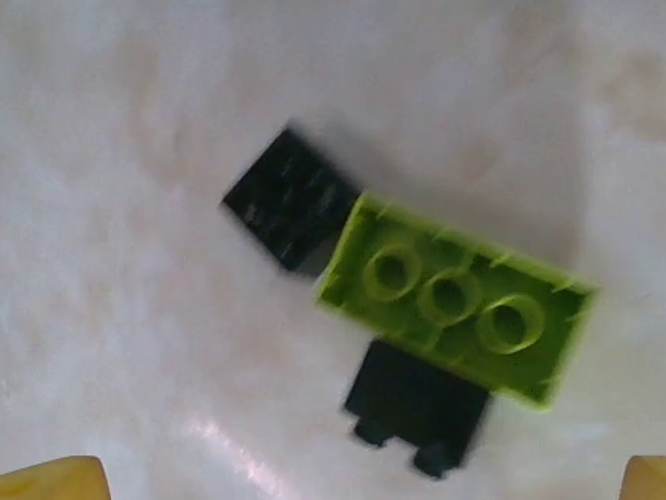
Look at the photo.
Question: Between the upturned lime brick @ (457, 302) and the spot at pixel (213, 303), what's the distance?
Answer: around 8.2 cm

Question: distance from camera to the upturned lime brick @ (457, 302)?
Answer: around 15.5 cm

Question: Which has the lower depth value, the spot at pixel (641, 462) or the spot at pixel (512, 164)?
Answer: the spot at pixel (641, 462)

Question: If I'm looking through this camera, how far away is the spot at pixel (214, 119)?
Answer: around 20.7 cm

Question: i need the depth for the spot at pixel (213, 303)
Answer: around 19.9 cm

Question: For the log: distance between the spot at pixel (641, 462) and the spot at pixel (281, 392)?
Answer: around 11.8 cm

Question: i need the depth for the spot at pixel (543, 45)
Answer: around 17.4 cm

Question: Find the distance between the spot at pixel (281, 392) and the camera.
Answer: around 18.7 cm

